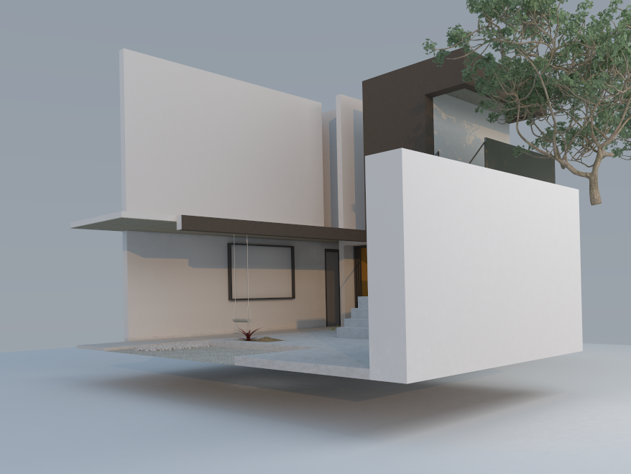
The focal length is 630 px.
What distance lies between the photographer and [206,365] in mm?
13964

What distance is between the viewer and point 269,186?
15.3 meters

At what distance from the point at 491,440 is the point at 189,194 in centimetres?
904

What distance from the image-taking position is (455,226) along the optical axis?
277 inches

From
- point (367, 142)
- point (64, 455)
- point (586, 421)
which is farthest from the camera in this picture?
point (367, 142)

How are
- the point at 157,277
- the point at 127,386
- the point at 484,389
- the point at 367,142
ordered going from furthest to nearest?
the point at 367,142 > the point at 157,277 > the point at 127,386 > the point at 484,389

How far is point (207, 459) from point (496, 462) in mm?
2686

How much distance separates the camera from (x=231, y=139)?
1461 cm

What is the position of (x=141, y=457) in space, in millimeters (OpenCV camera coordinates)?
(-1694, 2140, 6003)

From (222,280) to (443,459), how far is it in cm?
902

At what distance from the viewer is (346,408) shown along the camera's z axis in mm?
8437

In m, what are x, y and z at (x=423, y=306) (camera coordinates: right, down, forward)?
(1.12, 0.71, 6.53)

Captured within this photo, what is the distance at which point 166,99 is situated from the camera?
13472mm

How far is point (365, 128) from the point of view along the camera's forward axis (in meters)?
15.0

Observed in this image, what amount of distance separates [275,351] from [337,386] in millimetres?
1245

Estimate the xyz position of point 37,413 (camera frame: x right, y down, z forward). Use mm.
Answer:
(-3818, 2408, 8501)

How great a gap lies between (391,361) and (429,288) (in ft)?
2.84

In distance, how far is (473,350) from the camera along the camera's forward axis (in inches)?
281

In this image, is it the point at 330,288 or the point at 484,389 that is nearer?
the point at 484,389

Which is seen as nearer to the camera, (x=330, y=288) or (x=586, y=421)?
(x=586, y=421)

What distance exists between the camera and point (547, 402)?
859 centimetres

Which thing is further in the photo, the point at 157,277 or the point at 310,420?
the point at 157,277

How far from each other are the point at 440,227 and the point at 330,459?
2.70 m
